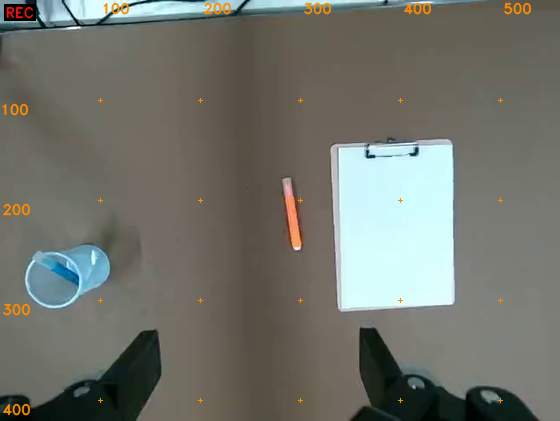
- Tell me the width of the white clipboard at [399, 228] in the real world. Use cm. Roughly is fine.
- 22 centimeters
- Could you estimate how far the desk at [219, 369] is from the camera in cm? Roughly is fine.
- 64 centimeters
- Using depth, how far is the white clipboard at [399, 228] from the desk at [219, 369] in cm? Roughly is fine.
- 43 centimeters
